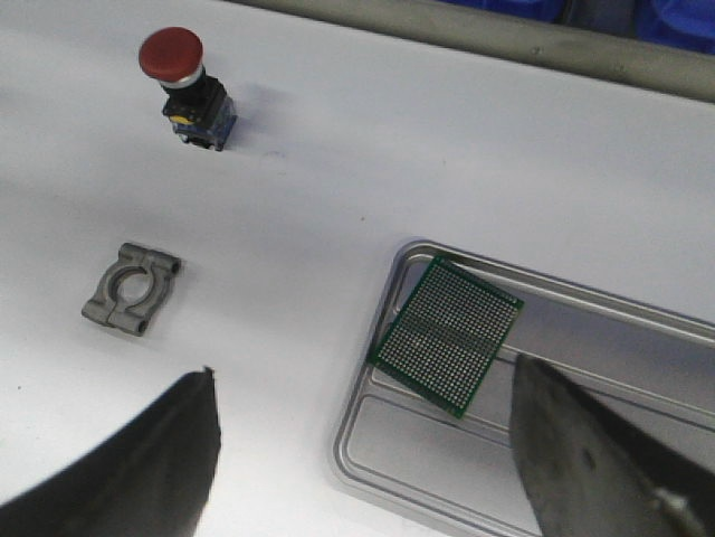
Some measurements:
When packing items in order from the camera's right side to its left side, would the gripper be packed after the red-capped push button at pixel (170, 55)?
no

If the robot kept only the right half of the image, would the part of the silver tray at pixel (641, 357) still be visible?
yes

